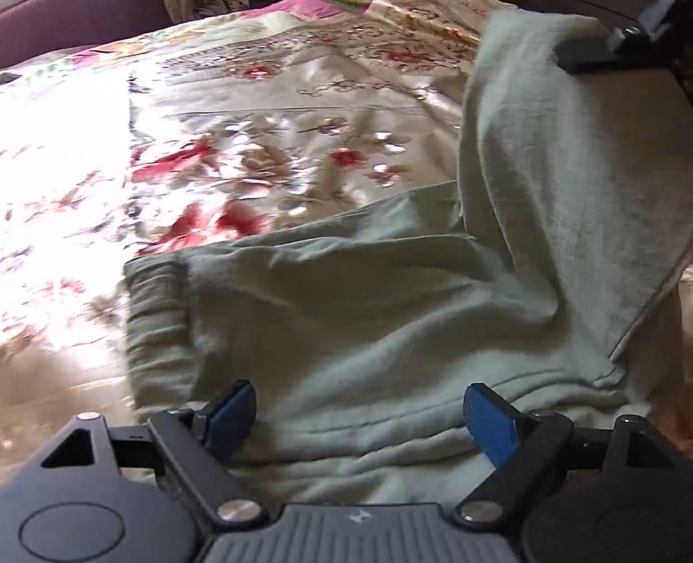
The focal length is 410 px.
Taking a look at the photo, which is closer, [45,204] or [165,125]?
[45,204]

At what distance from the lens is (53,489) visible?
5.5 cm

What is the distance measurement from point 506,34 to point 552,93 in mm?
51

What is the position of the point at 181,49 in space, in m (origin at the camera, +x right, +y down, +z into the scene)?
(-0.348, -0.489, 0.718)

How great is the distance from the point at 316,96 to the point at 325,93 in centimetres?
1.8

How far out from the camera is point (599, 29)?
0.471ft

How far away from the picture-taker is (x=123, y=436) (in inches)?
3.33

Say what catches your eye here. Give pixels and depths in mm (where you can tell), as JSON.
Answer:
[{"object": "elastic waistband", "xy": [157, 329]}, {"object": "floral satin bedspread", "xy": [79, 175], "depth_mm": 364}, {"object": "maroon headboard", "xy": [41, 36]}]

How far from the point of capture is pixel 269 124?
44.1 centimetres

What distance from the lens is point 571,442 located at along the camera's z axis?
0.08 meters

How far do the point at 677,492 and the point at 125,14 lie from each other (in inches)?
90.82

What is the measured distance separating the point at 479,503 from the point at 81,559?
0.213ft

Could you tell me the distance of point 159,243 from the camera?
285 mm

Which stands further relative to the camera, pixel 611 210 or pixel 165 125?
pixel 165 125

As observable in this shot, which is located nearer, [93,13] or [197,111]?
[197,111]

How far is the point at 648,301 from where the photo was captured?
0.15 m

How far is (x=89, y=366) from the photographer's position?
19.9 centimetres

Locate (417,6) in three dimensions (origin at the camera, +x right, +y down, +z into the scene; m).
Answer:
(0.149, -0.599, 0.743)
